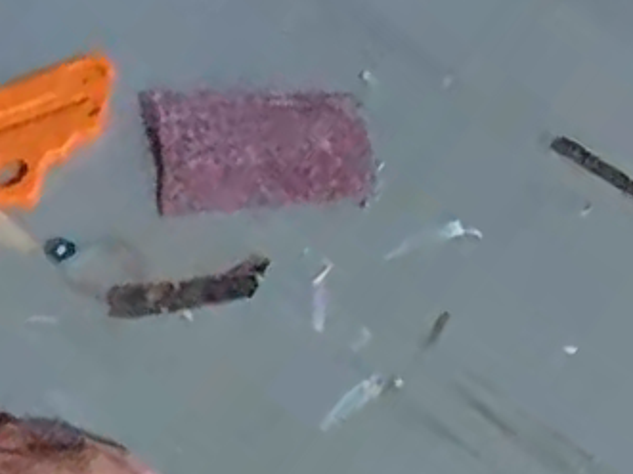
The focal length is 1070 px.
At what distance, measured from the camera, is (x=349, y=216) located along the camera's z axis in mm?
605

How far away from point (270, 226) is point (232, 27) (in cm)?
27.6

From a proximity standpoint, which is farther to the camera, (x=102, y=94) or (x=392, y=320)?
(x=102, y=94)

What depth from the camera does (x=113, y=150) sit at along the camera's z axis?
63.5cm

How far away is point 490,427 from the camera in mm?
532

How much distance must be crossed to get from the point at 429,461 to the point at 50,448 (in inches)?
6.94

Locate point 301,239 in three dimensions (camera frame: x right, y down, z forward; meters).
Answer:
(-0.008, 0.001, 0.593)

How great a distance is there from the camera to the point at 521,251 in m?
0.59

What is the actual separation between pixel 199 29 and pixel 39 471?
1.473 ft

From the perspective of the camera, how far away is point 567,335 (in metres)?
0.56

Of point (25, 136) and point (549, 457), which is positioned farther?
point (25, 136)

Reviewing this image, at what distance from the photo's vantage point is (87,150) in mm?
635

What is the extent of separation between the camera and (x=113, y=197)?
2.014ft

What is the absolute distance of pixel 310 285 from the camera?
0.58 metres

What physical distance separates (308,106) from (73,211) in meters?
0.15

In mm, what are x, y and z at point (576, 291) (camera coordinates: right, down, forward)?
(140, 29, 578)

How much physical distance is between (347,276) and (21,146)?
0.21 metres

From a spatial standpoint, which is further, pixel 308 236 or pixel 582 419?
pixel 308 236

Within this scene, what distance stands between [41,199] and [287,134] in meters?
0.14

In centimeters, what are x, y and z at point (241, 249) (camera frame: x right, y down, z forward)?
(-4.1, 0.7, 58.9)

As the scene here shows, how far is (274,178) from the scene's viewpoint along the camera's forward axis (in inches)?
24.12
